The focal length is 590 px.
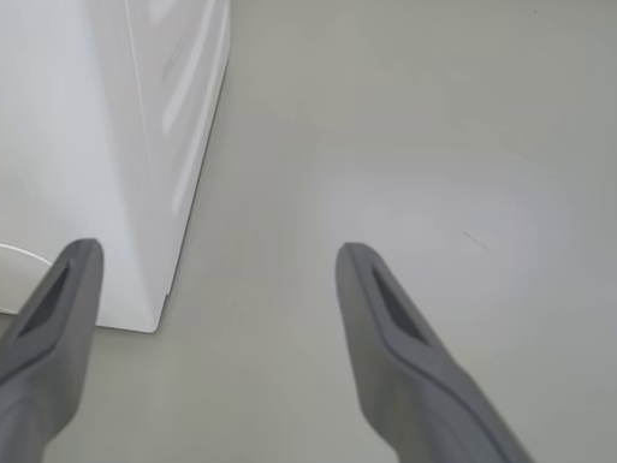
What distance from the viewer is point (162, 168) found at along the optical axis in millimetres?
421

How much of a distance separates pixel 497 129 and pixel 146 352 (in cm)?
43.0

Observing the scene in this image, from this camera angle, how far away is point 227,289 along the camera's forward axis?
1.685 feet

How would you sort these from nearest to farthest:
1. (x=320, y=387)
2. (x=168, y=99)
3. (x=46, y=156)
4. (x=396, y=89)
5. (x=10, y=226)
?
(x=46, y=156), (x=10, y=226), (x=168, y=99), (x=320, y=387), (x=396, y=89)

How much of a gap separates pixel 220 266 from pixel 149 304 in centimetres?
10.7

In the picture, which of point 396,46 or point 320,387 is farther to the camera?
point 396,46

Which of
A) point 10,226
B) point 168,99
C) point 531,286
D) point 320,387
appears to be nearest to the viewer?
point 10,226

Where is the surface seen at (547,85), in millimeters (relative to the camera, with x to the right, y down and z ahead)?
(269, -166, 708)

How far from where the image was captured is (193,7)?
44.5 centimetres

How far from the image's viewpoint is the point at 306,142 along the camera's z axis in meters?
0.630

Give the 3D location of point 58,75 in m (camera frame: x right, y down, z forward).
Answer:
(-0.117, -0.073, 0.260)

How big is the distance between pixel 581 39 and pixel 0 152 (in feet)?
2.342

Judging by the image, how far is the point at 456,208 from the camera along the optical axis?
0.586 metres

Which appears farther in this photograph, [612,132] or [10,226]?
[612,132]

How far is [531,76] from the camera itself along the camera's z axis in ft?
2.358

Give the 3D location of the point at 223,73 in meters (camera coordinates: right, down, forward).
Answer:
(-0.095, -0.179, 0.662)

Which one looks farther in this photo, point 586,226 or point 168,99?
point 586,226

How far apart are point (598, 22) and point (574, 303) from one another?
1.466 ft

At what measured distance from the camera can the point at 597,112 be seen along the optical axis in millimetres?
685

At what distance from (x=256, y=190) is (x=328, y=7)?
34.3cm

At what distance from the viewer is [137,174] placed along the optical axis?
1.160 ft

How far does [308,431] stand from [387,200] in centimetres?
23.5

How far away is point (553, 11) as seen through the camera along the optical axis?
806 mm
